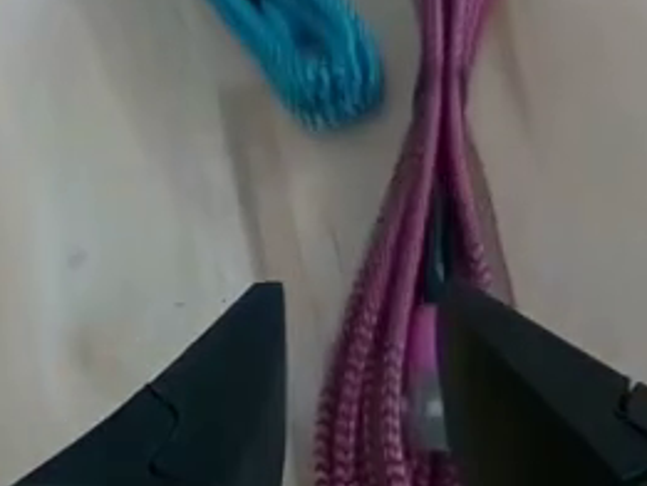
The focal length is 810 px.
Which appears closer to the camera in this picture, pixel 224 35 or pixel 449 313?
pixel 449 313

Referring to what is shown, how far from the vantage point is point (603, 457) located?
64mm

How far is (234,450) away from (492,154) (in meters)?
0.100

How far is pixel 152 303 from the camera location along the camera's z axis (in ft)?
0.503

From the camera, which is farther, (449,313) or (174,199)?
(174,199)

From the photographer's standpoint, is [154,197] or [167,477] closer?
[167,477]

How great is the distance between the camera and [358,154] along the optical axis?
0.506 ft

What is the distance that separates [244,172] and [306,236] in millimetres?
18

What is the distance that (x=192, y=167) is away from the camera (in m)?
0.158

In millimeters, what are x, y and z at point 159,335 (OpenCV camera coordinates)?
(-31, 17, 152)

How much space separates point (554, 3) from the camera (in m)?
0.156

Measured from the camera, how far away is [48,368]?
0.503 feet

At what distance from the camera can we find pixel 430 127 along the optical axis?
0.143 meters

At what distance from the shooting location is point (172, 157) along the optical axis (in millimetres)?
159

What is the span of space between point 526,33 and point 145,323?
92mm

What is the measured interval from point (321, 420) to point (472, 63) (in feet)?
0.234

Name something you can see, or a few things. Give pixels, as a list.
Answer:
- coiled pink USB cable (435, 219)

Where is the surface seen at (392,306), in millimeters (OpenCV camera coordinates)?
(12, 10, 137)
